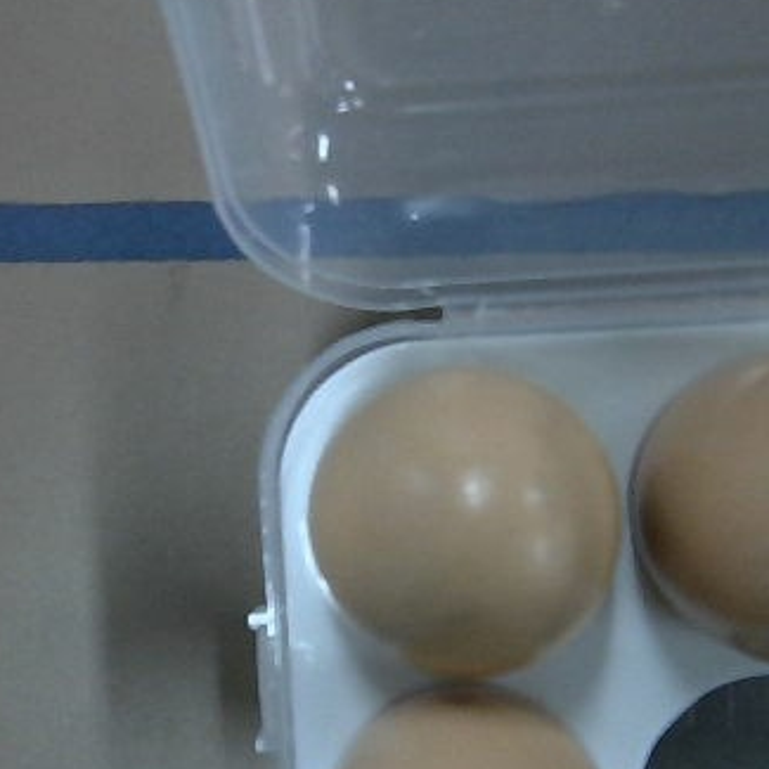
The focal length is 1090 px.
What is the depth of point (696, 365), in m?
0.153
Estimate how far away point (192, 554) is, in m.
0.192
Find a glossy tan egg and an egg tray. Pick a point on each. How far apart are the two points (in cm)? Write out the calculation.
Glossy tan egg: pixel (464, 498), depth ≈ 13.2 cm
Egg tray: pixel (628, 675), depth ≈ 16.4 cm
Difference in the image plane ≈ 3.7 cm
Depth difference = 16.4 - 13.2 = 3.2 cm
Total distance = √(difference in the image plane² + depth difference²) = √(3.7² + 3.2²) = 4.9 cm
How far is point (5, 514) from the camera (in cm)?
19.3
